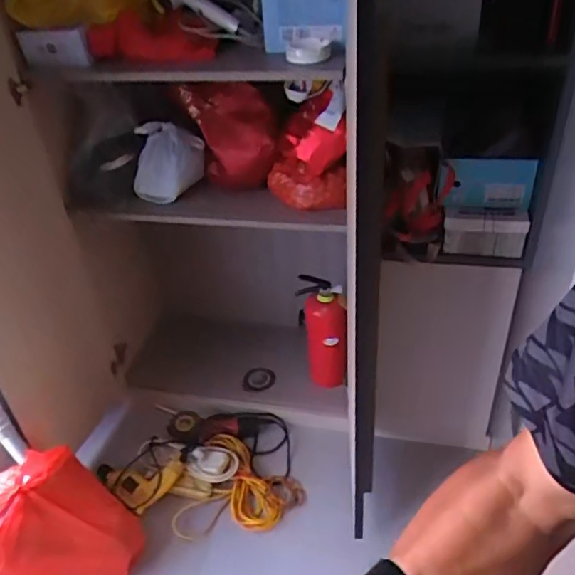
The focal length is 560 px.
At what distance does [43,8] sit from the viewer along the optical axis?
1.103 m

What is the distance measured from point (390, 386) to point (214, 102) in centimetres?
85.2

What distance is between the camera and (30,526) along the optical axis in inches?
46.79

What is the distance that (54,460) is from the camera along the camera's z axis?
130.2 centimetres

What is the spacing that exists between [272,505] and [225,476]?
150mm

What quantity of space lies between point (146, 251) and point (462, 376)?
0.925 metres

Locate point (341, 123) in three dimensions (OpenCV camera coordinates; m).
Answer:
(0.118, -0.357, 1.213)

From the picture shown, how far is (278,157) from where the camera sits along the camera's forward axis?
50.49 inches

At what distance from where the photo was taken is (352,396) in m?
1.481

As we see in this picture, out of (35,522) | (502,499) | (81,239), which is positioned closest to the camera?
(502,499)

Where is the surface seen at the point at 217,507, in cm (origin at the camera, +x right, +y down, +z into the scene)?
(-18.8, 59.2, 149.9)

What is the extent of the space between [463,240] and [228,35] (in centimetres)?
64.2

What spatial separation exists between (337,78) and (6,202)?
0.884 m

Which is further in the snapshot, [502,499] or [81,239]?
[81,239]

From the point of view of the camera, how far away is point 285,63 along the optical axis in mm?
1082

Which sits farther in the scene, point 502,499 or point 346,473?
point 346,473

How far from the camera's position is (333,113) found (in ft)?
3.872

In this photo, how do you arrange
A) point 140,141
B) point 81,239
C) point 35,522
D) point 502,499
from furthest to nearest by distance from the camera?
point 81,239 → point 140,141 → point 35,522 → point 502,499

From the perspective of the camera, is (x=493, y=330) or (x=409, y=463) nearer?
(x=493, y=330)

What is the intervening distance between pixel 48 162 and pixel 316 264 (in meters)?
0.689

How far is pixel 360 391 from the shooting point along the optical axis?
1.496m

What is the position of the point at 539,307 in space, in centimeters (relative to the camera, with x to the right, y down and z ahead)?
(61.6, 4.8, 136.6)

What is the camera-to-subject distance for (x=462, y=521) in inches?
15.79
